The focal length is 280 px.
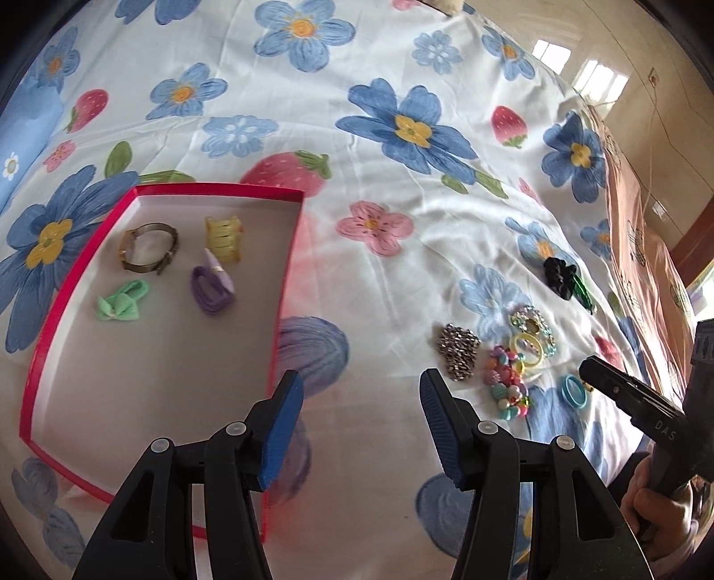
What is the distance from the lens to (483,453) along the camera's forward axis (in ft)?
0.22

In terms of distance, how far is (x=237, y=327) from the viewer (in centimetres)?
20.0

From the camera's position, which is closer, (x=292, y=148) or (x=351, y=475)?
(x=351, y=475)

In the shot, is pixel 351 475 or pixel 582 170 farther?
pixel 582 170

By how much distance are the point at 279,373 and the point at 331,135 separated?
38.2 cm

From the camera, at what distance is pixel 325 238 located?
27.8 centimetres

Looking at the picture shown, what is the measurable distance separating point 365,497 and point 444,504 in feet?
0.18

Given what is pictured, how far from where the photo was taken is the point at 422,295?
26.6cm

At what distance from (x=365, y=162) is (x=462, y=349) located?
0.29m

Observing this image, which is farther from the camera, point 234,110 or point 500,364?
point 234,110

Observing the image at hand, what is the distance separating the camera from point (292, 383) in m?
0.10

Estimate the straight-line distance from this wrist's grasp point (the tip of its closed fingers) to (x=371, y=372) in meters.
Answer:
0.08

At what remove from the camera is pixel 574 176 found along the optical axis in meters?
0.56

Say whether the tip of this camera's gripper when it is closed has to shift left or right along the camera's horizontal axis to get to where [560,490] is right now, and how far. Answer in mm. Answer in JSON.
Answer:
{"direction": "right", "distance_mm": 52}

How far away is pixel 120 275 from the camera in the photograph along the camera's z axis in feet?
0.63

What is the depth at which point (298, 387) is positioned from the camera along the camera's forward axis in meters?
0.11

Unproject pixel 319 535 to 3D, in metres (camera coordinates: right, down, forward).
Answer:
(-0.024, 0.140, 0.125)

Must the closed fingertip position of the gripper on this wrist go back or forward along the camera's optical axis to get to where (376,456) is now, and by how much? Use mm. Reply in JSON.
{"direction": "forward", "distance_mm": 34}

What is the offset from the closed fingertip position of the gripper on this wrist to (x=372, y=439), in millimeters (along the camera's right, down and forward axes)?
(9, 55, 41)

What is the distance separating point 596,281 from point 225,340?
0.79m

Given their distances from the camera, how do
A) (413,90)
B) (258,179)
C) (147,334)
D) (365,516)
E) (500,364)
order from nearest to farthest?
1. (365,516)
2. (147,334)
3. (500,364)
4. (258,179)
5. (413,90)

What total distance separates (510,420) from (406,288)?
157 mm

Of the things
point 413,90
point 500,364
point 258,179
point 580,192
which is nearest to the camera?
point 500,364

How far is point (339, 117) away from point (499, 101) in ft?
1.37

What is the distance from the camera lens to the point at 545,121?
0.51 m

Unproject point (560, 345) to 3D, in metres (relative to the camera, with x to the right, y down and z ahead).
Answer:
(0.249, 0.050, 0.279)

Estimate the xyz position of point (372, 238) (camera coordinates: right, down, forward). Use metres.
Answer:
(0.014, -0.071, 0.295)
